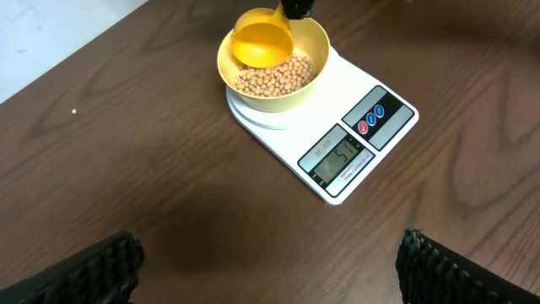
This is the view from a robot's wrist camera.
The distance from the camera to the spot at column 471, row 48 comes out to 361 millimeters.
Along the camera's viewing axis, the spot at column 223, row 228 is 293 millimeters out.
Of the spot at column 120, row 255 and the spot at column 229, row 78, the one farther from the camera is the spot at column 229, row 78.
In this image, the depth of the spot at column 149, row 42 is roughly 438 millimeters.
